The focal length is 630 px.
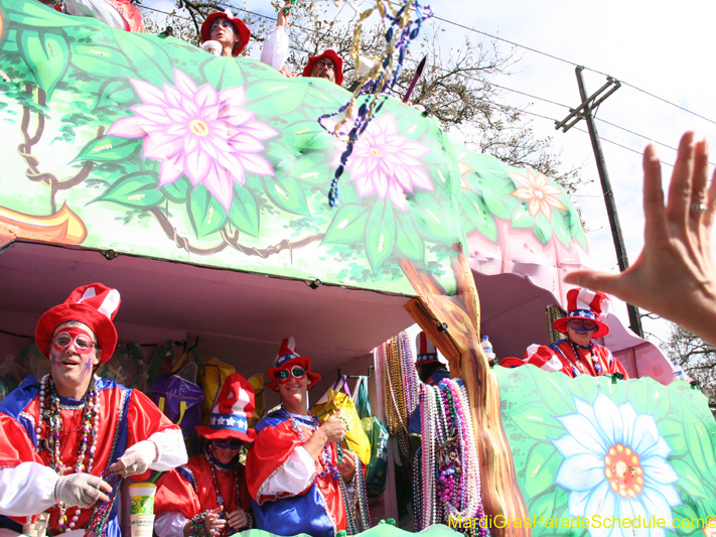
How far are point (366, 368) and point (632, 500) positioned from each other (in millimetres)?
2269

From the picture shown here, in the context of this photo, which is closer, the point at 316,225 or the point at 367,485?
the point at 316,225

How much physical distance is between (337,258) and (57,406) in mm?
1638

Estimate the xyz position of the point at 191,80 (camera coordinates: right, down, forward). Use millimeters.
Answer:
(-977, -1107, 3692)

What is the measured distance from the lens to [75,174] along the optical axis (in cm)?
311

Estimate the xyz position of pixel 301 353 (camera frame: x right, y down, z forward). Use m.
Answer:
(-0.46, 0.69, 5.10)

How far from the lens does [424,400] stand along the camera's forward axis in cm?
386

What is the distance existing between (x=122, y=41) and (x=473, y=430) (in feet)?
9.89

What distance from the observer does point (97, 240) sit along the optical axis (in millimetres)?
3013

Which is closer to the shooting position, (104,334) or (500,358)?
(104,334)

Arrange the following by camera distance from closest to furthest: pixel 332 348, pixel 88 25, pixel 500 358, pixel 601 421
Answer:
1. pixel 88 25
2. pixel 601 421
3. pixel 332 348
4. pixel 500 358

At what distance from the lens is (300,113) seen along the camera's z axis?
13.0 feet

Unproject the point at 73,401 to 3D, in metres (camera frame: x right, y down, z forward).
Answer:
(-1.28, 0.60, 2.83)

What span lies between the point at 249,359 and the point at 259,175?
2015 millimetres

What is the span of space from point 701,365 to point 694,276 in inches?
680

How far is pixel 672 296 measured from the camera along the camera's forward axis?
1242mm

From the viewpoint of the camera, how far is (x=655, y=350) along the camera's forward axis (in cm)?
551

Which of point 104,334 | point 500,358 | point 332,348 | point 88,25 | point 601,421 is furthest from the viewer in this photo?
point 500,358

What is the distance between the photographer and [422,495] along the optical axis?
3.72 meters

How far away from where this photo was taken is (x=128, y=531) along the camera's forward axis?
308 centimetres

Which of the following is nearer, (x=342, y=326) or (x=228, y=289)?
(x=228, y=289)

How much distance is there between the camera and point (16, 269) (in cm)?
354

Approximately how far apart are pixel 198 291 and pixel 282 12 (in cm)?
215
